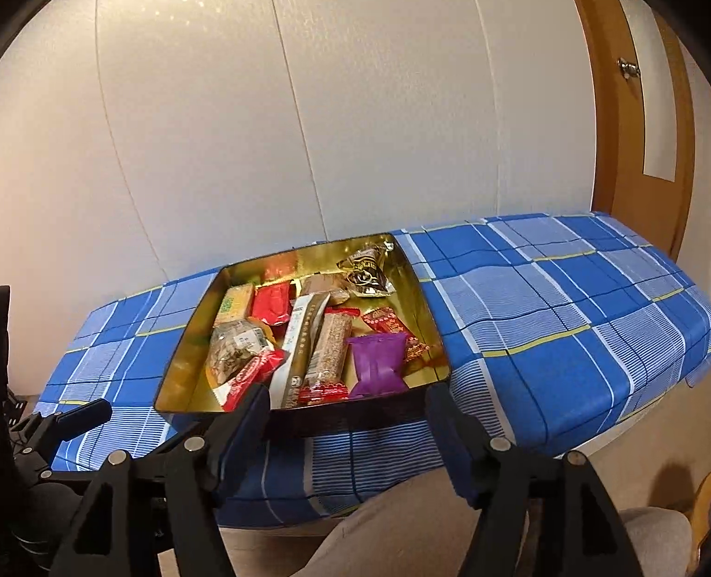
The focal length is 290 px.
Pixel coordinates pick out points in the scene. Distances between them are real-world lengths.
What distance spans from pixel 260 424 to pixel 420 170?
0.539 meters

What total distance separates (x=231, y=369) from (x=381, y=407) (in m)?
0.184

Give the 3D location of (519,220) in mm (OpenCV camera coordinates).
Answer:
(342, -148, 512)

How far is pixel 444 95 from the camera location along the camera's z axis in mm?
437

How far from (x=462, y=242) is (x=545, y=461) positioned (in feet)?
1.442

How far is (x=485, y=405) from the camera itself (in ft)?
0.730

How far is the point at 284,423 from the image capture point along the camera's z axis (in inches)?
8.15

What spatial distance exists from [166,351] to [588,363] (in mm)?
551

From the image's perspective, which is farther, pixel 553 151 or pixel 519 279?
pixel 553 151

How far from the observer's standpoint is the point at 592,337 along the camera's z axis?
0.249 meters

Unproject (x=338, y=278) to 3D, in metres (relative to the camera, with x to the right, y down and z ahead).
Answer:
(-0.023, -0.013, 0.376)

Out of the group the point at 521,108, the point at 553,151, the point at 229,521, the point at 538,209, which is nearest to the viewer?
the point at 229,521

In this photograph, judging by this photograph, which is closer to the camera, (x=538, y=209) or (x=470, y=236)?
(x=470, y=236)

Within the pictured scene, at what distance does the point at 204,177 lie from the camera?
471mm

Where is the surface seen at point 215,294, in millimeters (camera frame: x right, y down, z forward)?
(-208, 6, 386)

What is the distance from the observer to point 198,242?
0.539m

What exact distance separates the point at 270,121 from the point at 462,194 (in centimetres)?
40.6

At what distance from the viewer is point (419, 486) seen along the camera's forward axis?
160mm

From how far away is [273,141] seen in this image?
1.505 ft

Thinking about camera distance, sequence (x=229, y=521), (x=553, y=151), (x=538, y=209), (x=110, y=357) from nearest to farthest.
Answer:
(x=229, y=521)
(x=110, y=357)
(x=553, y=151)
(x=538, y=209)

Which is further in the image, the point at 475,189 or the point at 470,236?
the point at 475,189

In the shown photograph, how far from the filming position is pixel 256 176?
49.0cm

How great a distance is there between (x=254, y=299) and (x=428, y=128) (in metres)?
0.440
